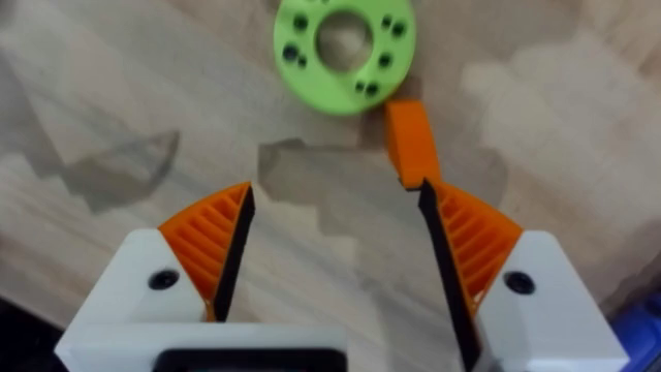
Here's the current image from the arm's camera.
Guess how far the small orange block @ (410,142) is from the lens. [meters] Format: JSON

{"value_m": 0.213}

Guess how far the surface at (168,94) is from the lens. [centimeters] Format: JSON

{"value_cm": 27.5}

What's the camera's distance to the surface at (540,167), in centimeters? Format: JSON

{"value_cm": 27.4}

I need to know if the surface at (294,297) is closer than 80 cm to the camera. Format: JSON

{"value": true}

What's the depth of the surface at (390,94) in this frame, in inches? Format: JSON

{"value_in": 10.3}

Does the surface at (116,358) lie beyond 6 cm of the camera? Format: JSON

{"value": true}

